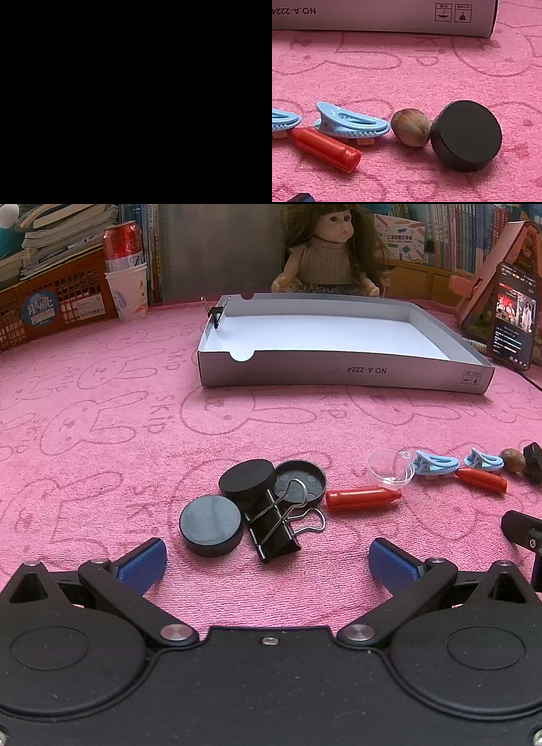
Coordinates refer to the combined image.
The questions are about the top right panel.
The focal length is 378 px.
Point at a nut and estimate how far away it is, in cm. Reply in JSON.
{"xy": [411, 128], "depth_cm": 18.2}
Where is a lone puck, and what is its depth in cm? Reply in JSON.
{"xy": [467, 136], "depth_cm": 17.5}
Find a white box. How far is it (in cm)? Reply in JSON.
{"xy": [342, 12], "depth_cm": 26.8}
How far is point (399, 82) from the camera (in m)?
0.233
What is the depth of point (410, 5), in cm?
26.3
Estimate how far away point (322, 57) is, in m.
0.254
